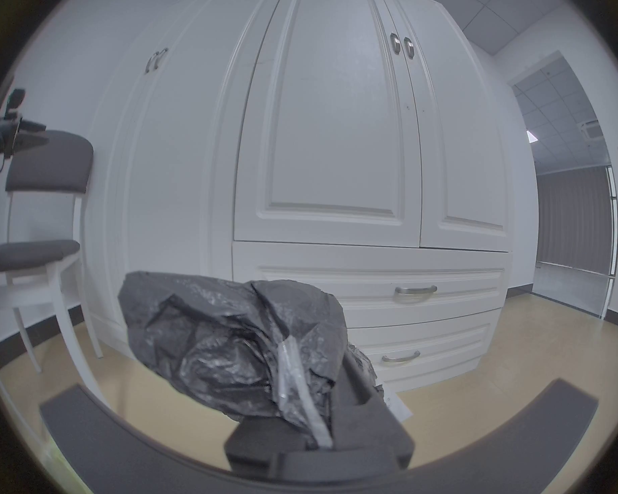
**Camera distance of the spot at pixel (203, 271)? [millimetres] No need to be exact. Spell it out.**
Three hundred forty-five millimetres.

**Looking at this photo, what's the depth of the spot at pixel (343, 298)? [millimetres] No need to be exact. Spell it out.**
Three hundred fifty millimetres.

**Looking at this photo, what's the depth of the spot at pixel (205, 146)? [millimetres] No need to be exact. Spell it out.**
Three hundred seventeen millimetres.

